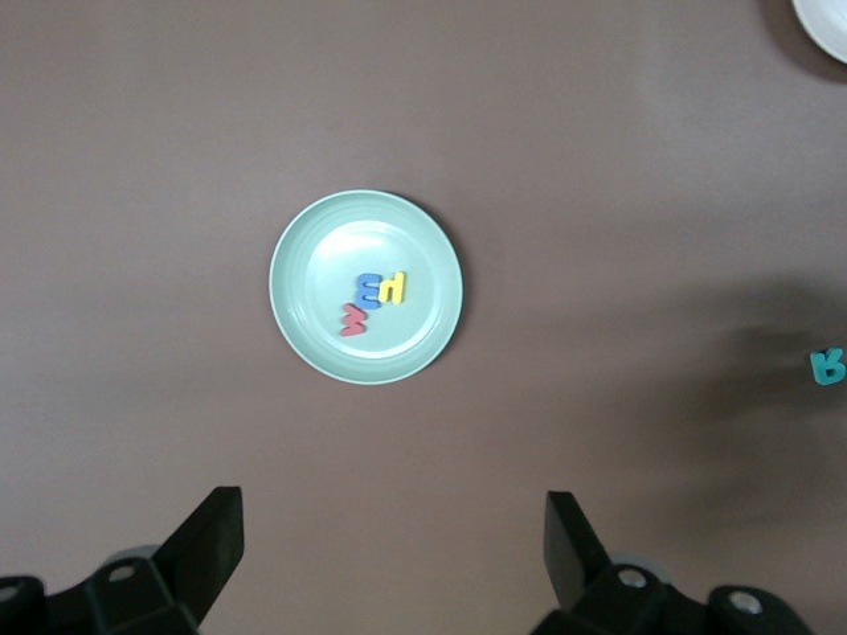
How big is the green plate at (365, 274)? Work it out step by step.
Actual size ≈ 19.7 cm
Edge pixels: (366, 191), (366, 382)
Size in pixels = 382 - 191 = 191 px
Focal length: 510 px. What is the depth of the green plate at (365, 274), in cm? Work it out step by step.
Depth = focal length × actual size / size in pixels = 510 × 19.7 / 191 = 52.6 cm
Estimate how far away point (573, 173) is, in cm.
49.7
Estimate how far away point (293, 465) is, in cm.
60.3
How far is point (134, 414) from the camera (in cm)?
61.2
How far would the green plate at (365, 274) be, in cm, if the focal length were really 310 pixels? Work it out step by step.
Depth = focal length × actual size / size in pixels = 310 × 19.7 / 191 = 32.0 cm
